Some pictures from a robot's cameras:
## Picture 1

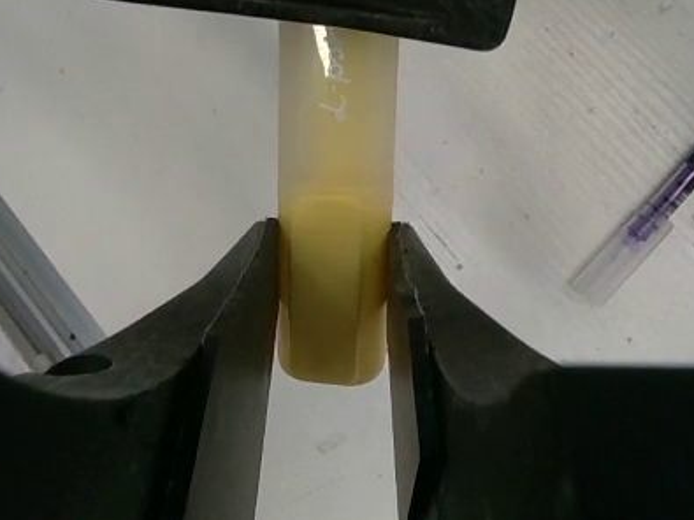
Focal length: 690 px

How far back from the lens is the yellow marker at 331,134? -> 129 millimetres
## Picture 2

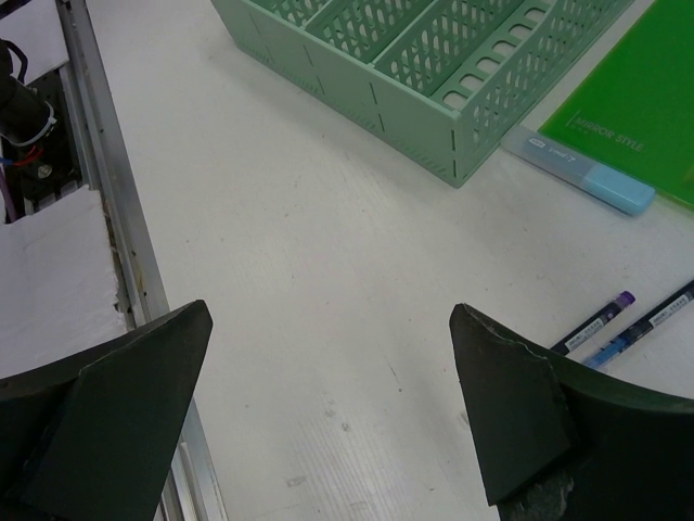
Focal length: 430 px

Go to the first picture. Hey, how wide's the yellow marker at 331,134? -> 23 millimetres
